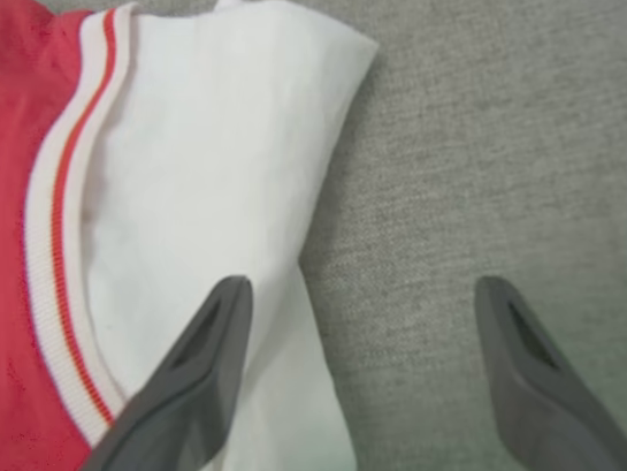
The spot at column 423, row 367 sits 0.125m from the camera.
Ranking the spot at column 251, row 248 and the spot at column 5, row 159 by depth, the farther comes out as the spot at column 5, row 159.
In this image, the depth of the spot at column 410, row 196 is roughly 0.133m.
The range from the camera to the spot at column 167, row 304 is 0.125m.
The spot at column 138, row 253 appears at a camera distance of 0.130m.
